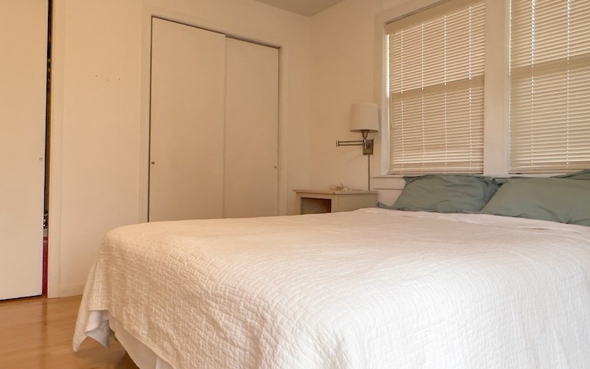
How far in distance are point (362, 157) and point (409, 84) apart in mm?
760

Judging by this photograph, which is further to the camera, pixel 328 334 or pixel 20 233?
pixel 20 233

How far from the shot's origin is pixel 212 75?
379 cm

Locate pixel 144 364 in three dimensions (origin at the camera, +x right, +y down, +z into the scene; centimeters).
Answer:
(-55, 66, 150)

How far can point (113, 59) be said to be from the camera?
3271 millimetres

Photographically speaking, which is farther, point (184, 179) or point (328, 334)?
point (184, 179)

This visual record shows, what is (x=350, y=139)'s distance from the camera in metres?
3.86

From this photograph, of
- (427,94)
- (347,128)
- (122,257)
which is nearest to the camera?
(122,257)

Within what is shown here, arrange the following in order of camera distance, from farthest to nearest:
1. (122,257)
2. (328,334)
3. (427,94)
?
(427,94) > (122,257) > (328,334)

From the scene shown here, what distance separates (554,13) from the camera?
8.00 feet

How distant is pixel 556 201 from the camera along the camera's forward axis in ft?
6.66

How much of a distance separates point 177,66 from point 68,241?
1.69 meters

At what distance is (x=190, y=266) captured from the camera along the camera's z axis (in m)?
1.19

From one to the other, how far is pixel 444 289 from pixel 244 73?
3.46 meters

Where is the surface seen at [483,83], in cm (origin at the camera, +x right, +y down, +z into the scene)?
(134, -71, 283)

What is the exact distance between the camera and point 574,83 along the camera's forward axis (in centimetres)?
234

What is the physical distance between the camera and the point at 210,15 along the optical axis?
3741 millimetres

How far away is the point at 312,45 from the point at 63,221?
2932 mm

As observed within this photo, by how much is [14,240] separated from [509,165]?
138 inches

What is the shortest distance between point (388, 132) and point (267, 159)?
129 cm

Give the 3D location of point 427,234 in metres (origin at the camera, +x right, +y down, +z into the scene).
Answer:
(0.57, 0.21, 1.73)

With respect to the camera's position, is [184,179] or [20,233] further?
[184,179]

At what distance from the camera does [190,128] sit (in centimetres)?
367
